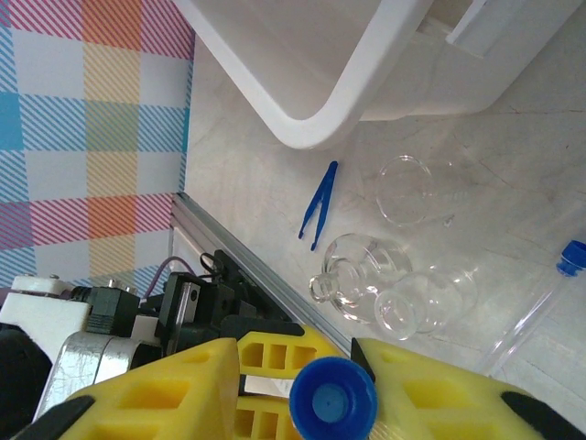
Find out if the blue cap at [331, 397] is farther than 1 in from the camera
(A) Yes (B) No
A
Taking 1 in as the threshold, is the spot at pixel [227, 371] beyond it from the camera?
(A) No (B) Yes
B
Looking at this photo, what's the depth of the spot at pixel [35, 225]?
(A) 91 in (B) 24 in (C) 12 in (D) 47 in
B
checking depth order, the spot at pixel [108, 132] or the spot at pixel [570, 126] nearer the camera?
(A) the spot at pixel [570, 126] (B) the spot at pixel [108, 132]
A
Tell me how far it is between the spot at pixel [580, 224] and the blue cap at [331, 397].
(A) 14 in (B) 9 in
B
Could you work out the distance between the spot at pixel [108, 132] and the spot at pixel [35, 225]?
(A) 2 in (B) 4 in (C) 15 in (D) 8 in
D
depth from camera for the spot at pixel [339, 88]
(A) 6 in (B) 3 in
A
The spot at pixel [251, 165] from the spot at pixel [339, 88], distance?
(A) 23 in (B) 15 in (C) 37 in (D) 58 in
B
